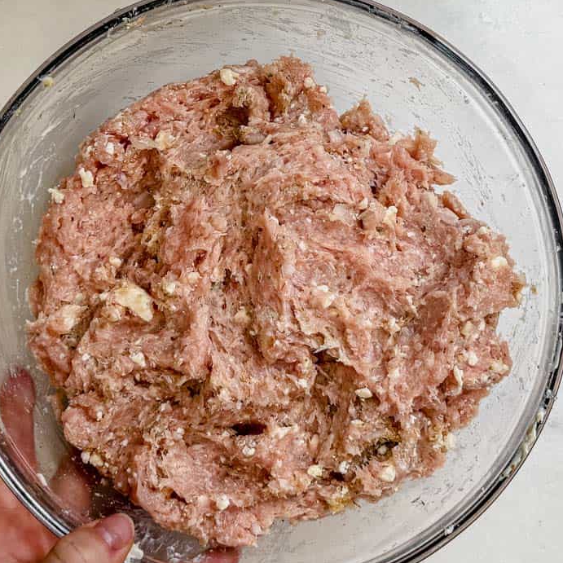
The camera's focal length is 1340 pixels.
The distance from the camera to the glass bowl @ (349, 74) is 57.8 centimetres.
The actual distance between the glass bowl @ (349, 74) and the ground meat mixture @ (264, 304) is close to 13.0 centimetres.
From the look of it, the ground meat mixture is 49.8 centimetres from the camera.
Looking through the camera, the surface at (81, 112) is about 56.9 centimetres away.
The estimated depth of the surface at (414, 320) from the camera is 51.0 centimetres.
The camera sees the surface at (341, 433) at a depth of 50.9 centimetres.
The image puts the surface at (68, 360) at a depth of 52.1 centimetres.
